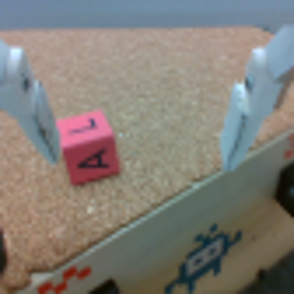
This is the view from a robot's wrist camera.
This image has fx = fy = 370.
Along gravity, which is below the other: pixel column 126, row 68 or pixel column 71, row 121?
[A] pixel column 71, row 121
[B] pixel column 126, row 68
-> B
